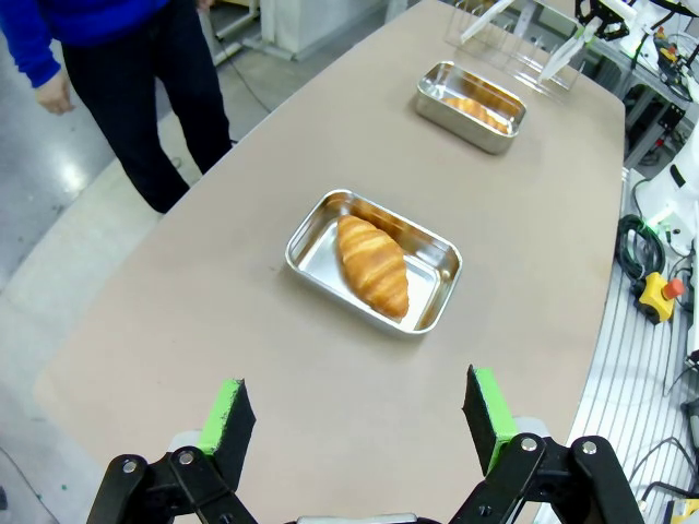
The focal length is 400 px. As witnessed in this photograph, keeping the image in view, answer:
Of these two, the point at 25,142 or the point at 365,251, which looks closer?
the point at 365,251

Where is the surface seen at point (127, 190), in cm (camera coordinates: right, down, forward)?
(-100.4, -35.0, 157.2)

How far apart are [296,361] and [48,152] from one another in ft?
6.88

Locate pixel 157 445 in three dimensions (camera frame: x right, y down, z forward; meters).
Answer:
(-0.209, 0.193, 0.366)

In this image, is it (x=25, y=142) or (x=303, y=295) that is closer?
(x=303, y=295)

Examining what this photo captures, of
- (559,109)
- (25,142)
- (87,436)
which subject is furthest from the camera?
(25,142)

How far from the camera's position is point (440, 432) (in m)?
0.41

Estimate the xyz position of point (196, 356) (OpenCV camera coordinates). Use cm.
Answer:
(-17.4, 10.0, 41.8)

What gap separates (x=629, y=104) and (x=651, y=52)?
28.39 inches

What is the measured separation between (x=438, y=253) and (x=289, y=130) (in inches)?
11.91

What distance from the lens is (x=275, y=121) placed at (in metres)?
0.59

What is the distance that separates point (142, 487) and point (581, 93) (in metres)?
1.03

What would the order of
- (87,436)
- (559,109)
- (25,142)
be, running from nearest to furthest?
(87,436) → (559,109) → (25,142)

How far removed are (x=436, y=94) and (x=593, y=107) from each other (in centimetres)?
42.6

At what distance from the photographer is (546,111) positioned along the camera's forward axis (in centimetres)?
70.5

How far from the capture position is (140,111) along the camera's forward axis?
824mm

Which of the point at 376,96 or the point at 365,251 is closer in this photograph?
the point at 365,251

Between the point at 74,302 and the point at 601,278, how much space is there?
1.69 metres

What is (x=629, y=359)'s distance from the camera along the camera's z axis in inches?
24.54

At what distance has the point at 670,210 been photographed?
27.39 inches

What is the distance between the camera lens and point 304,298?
46.5 cm

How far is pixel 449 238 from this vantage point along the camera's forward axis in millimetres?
528

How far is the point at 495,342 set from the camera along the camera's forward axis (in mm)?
467
